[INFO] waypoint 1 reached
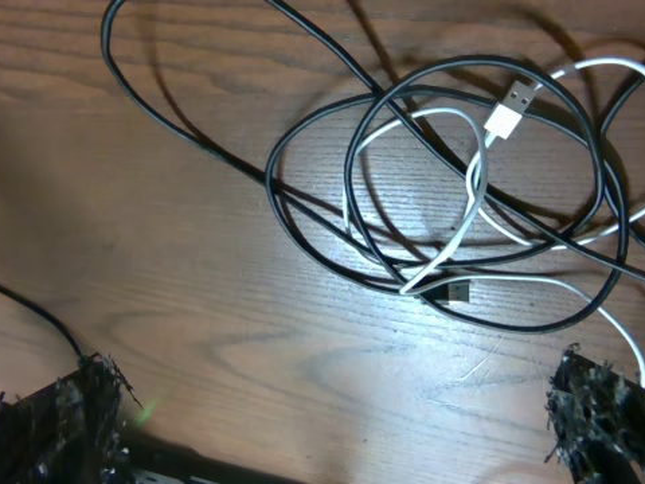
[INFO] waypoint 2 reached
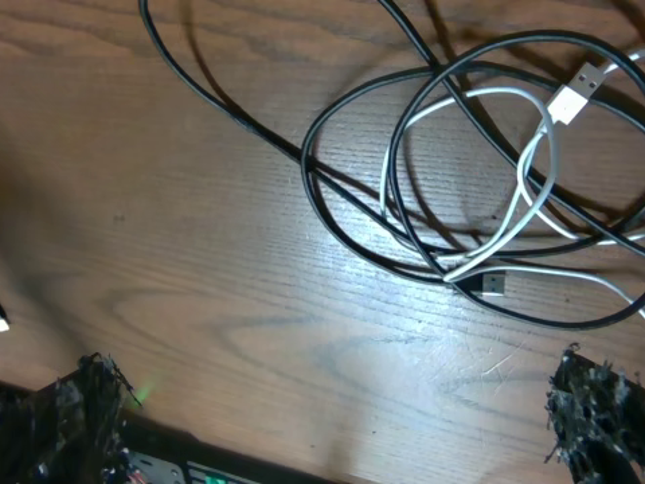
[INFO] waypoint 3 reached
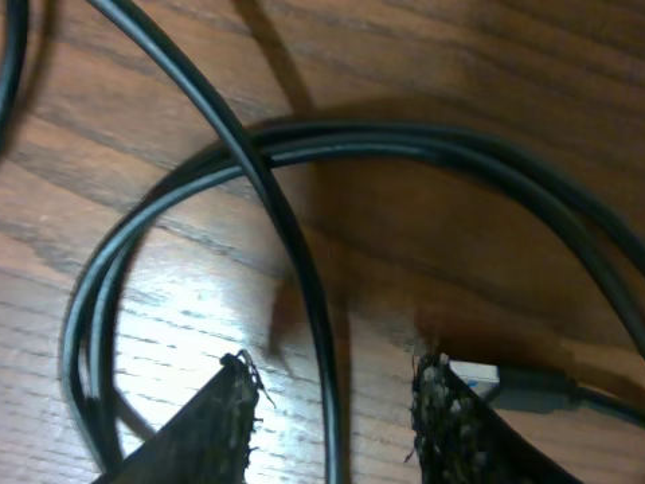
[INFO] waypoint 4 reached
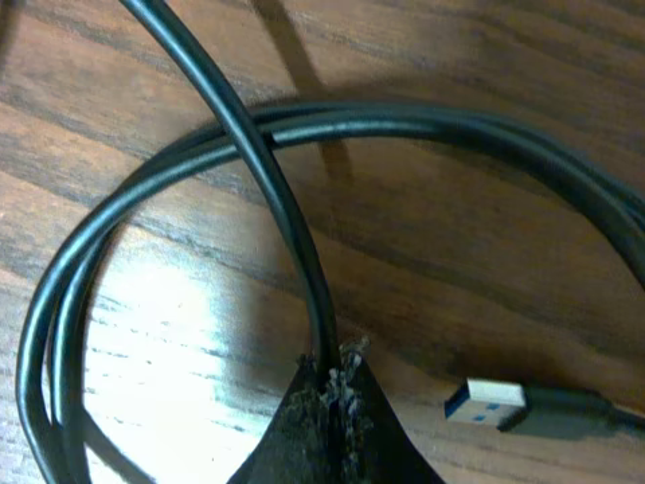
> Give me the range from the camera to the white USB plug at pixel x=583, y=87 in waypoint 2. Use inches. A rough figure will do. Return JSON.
{"result_in": 8}
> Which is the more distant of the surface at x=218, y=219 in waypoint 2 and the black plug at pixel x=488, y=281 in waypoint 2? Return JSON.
{"result": "surface at x=218, y=219 in waypoint 2"}
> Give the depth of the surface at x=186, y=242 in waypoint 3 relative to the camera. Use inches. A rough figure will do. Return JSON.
{"result_in": 4}
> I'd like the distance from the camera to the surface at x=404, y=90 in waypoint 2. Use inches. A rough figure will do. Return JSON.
{"result_in": 9}
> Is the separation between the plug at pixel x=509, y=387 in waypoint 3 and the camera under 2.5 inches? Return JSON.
{"result": false}
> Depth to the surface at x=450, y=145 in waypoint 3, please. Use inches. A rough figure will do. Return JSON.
{"result_in": 4}
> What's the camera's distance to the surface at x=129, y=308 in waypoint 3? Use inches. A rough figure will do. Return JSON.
{"result_in": 4}
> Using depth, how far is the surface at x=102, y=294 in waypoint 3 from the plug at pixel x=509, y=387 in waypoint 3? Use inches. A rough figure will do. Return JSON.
{"result_in": 4}
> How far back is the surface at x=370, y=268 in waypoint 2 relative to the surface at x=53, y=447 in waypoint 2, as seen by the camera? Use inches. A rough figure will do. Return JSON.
{"result_in": 9}
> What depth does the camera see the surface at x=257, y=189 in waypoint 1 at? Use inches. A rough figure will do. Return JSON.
{"result_in": 12}
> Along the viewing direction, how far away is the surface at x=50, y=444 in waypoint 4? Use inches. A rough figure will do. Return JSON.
{"result_in": 4}
